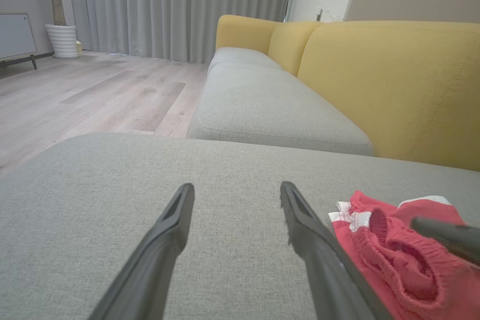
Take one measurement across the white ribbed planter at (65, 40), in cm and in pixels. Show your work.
Actual size ≈ 29.0 cm
Opposite edges: (51, 42), (76, 39)
Apparent size = √((76 - 51)² + (42 - 39)²) = 25 px
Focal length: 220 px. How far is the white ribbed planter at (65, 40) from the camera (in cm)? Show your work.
Distance = focal length × actual size / apparent size = 220 × 29.0 / 25 = 255.2 cm
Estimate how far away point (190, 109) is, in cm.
164.0
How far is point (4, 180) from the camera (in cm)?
28.8
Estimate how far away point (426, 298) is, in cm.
15.3
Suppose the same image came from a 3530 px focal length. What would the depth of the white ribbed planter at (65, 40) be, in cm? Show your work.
Distance = focal length × actual size / apparent size = 3530 × 29.0 / 25 = 4094.8 cm
